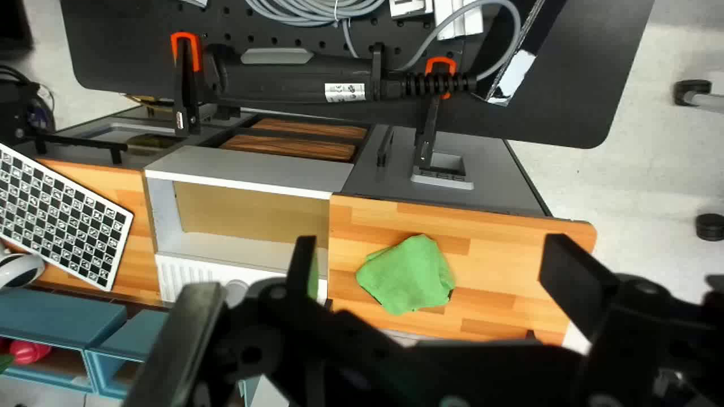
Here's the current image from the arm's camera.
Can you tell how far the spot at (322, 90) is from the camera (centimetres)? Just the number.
41.4
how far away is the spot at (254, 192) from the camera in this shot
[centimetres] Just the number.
77.5
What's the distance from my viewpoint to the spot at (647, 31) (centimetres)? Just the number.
97.0
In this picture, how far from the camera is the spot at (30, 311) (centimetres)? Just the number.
75.0
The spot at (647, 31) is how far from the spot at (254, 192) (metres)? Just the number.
0.968
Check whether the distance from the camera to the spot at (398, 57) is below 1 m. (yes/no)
yes
